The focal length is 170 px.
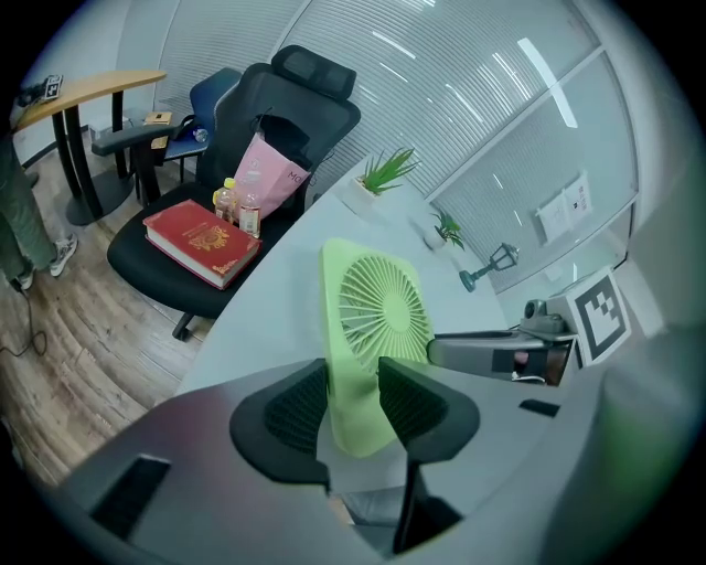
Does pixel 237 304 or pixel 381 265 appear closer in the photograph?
pixel 237 304

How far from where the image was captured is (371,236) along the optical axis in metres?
0.264

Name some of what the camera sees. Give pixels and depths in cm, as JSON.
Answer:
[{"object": "fan", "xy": [375, 315], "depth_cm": 13.4}]

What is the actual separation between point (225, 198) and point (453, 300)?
641mm

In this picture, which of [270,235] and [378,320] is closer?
[378,320]

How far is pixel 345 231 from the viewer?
0.231 metres

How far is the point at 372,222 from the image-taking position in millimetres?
293

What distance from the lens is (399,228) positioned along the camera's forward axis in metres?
0.355

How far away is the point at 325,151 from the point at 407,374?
2.429 feet

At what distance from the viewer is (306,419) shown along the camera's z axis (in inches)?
3.21

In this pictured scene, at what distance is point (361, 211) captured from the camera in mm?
268

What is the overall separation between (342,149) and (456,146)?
55.4 cm

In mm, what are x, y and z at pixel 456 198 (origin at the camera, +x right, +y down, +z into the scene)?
(578, -442, 769)

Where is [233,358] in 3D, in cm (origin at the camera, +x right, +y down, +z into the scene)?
(-7.7, 5.2, 9.0)

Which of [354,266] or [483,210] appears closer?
[354,266]

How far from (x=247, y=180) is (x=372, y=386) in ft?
1.695

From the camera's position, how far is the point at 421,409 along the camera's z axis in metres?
0.067

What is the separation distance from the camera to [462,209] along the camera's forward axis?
0.800m
